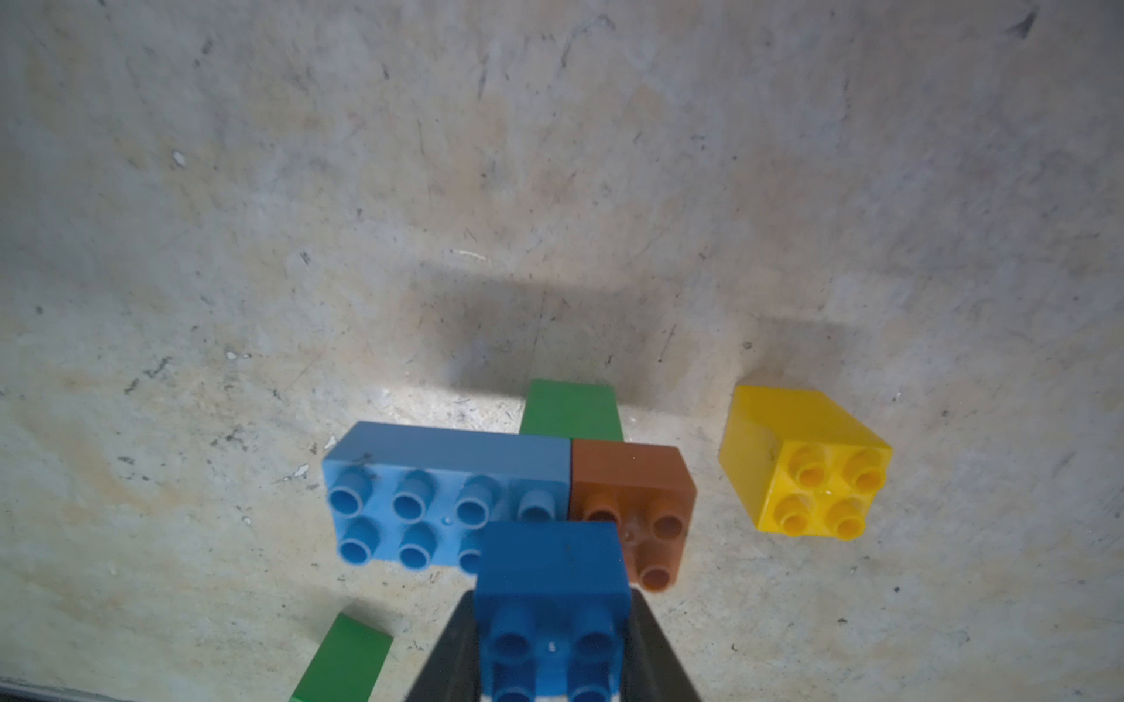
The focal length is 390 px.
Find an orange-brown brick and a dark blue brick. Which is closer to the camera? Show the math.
Orange-brown brick: pixel (633, 486), depth ~ 10.2 cm
Dark blue brick: pixel (549, 584), depth ~ 8.2 cm
Comparison: 8.2 < 10.2
Answer: dark blue brick
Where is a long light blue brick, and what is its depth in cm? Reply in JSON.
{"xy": [425, 486], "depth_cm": 10.1}
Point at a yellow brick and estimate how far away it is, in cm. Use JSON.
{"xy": [804, 461], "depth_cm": 11.5}
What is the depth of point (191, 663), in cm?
23.0
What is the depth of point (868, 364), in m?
0.144
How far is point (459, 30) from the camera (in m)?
0.114
